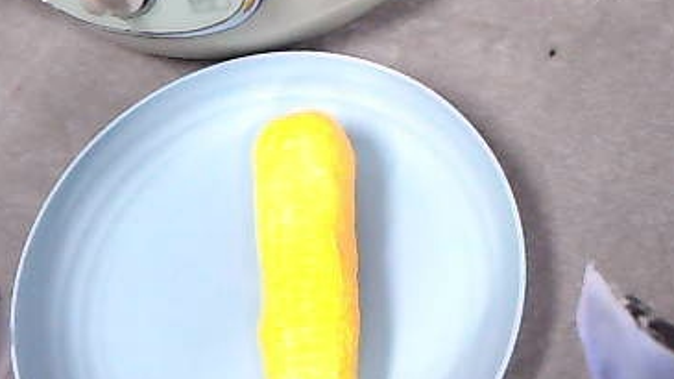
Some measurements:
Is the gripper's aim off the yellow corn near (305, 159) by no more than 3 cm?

no

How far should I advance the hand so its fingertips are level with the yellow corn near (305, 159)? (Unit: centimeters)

Still 18.0 cm.

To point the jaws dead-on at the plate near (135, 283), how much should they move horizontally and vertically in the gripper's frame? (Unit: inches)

Shift 2.7 in left and 4.2 in down.

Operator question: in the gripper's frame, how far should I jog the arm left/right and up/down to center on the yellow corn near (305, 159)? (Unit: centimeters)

Go 0.2 cm right and 4.7 cm down.

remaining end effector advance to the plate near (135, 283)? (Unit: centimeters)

Estimated 18.8 cm.

